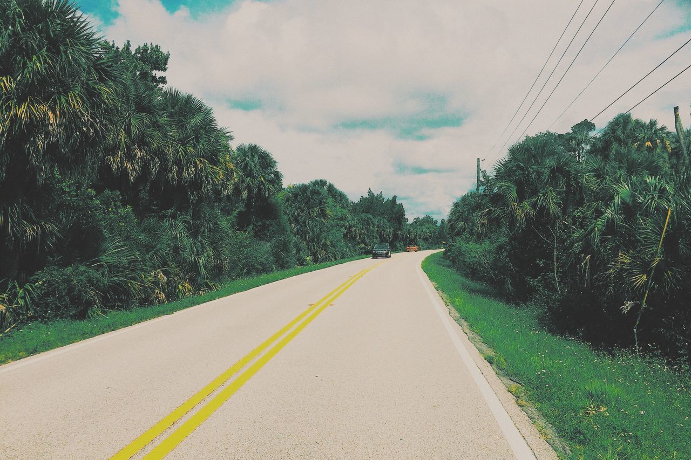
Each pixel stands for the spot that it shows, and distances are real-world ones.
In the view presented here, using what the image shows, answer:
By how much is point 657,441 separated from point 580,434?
70cm

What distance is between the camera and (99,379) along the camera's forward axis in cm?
522

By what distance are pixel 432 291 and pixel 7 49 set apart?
13.8m

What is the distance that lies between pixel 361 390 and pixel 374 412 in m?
0.63

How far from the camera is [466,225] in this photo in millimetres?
33094

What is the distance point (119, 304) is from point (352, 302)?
6.47 metres

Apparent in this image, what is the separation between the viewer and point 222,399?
14.6 ft

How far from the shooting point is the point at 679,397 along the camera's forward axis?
19.8 ft

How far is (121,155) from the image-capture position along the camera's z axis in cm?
1392

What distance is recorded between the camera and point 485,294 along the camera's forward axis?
16.5 meters

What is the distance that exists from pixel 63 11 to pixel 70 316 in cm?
709

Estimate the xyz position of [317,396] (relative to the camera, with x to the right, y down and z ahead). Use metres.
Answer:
(-0.32, 1.85, 4.57)

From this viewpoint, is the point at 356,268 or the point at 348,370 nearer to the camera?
the point at 348,370

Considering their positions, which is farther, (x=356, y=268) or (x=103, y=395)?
(x=356, y=268)

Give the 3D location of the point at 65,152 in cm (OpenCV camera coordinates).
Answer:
(-647, -178, 949)

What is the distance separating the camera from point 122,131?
523 inches

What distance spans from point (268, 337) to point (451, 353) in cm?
321

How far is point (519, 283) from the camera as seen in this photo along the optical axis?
52.1 feet

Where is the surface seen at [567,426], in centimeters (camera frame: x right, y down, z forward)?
(204, 181, 377)

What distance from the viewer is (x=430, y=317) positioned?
9.69m

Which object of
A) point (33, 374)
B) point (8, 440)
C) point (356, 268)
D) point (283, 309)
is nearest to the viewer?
point (8, 440)

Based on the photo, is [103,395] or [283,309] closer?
[103,395]

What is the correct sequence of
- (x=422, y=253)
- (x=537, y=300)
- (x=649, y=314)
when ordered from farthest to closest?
(x=422, y=253)
(x=537, y=300)
(x=649, y=314)
